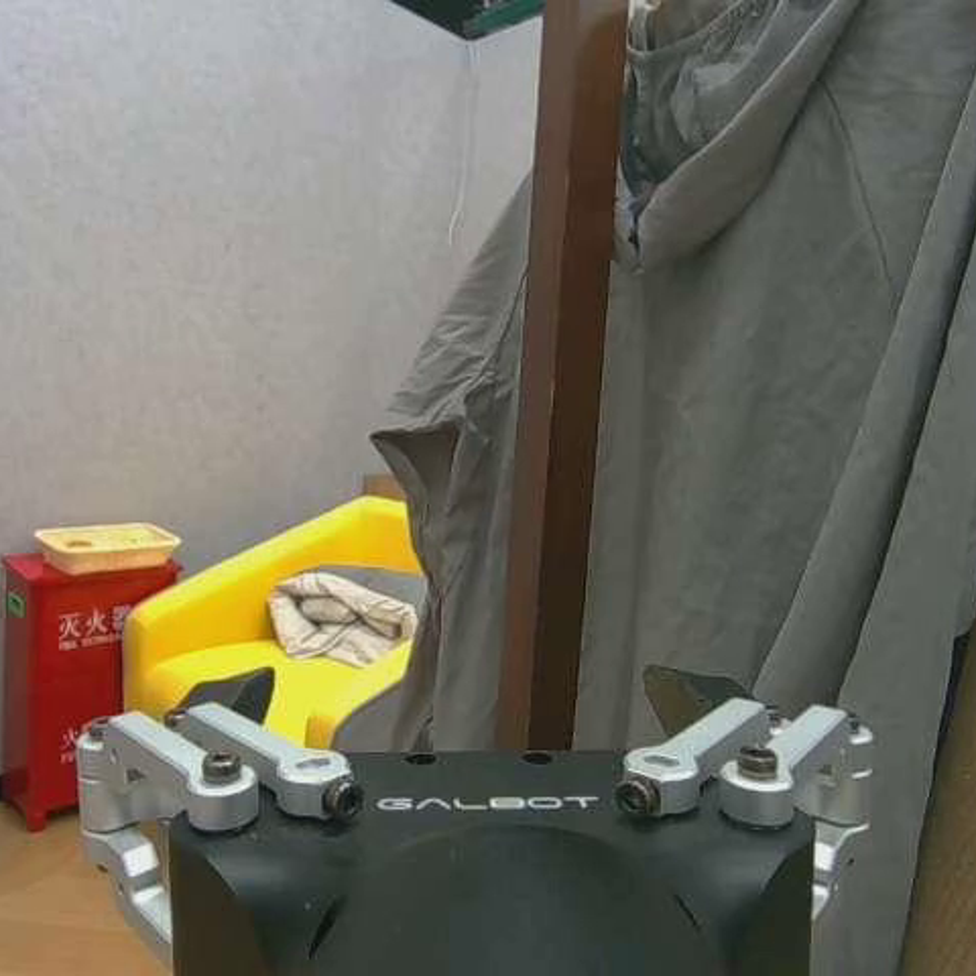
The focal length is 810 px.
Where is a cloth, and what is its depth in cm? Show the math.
Position in the image: (332, 619)
Edge pixels: (335, 659), (346, 580)
Size in pixels = sqrt((346 - 335)^2 + (659 - 580)^2) = 80 px
True size: about 19.7 cm
Depth = focal length * true size / size in pixels = 810 * 19.7 / 80 = 199.5 cm
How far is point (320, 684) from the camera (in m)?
1.66
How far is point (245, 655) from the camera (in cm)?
185.0
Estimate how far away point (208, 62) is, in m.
2.04
